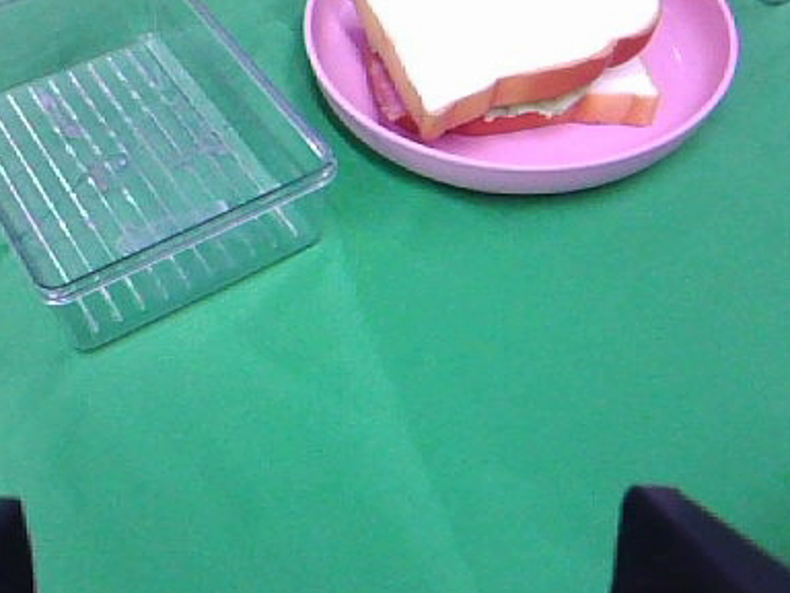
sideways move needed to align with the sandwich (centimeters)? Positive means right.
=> +9.1
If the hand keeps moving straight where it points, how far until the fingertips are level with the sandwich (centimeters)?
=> 38.5
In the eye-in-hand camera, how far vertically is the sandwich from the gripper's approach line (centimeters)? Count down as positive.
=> -2.3
